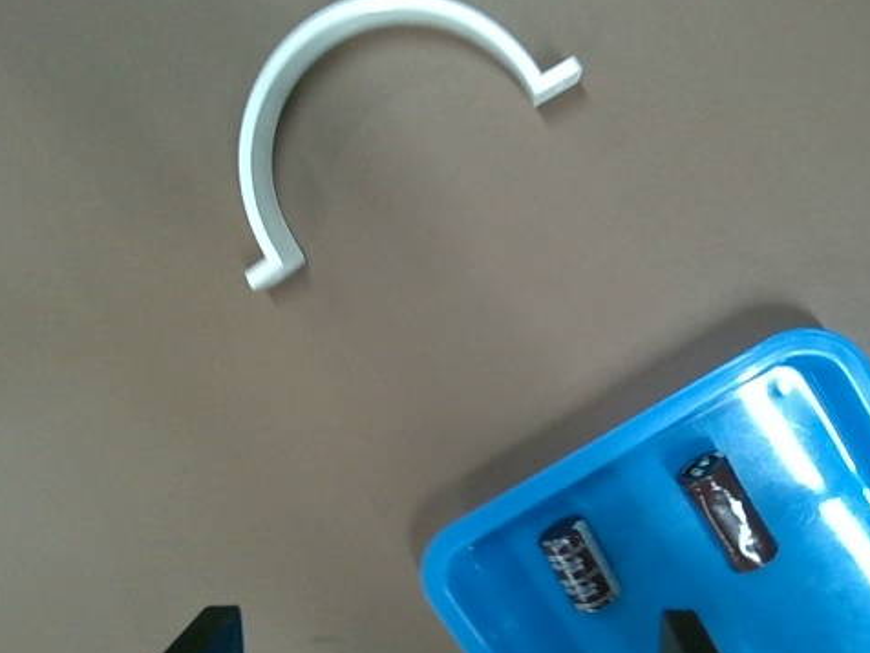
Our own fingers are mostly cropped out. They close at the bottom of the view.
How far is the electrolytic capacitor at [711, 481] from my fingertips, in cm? 24.0 cm
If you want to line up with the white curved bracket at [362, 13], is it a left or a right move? Left
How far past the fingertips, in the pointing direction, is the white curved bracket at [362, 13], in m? 0.195 m
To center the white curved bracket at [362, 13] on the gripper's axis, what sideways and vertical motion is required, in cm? Left by 5.4 cm and up by 22.2 cm
